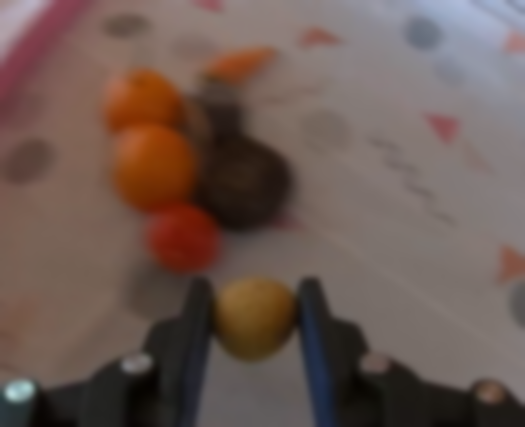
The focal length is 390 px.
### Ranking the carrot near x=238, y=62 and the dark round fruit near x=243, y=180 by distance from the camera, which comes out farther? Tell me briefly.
It would be the carrot.

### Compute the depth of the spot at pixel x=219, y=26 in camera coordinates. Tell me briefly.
Around 24.7 cm.

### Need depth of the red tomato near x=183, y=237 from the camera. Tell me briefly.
Maybe 15.4 cm.

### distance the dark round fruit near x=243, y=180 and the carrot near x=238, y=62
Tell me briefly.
Looks like 8.7 cm.

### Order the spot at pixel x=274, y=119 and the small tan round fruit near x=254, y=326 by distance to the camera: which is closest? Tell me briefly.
Should be the small tan round fruit near x=254, y=326.

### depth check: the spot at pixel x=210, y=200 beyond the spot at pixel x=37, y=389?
Yep.

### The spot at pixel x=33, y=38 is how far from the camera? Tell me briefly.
20.4 cm.

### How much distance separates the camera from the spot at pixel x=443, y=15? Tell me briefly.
It's about 24.7 cm away.

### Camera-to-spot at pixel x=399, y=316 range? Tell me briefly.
It's about 16.7 cm away.

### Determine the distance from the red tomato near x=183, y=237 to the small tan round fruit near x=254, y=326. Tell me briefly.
Approximately 5.9 cm.

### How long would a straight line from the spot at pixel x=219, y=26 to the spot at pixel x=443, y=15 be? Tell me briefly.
Roughly 17.0 cm.

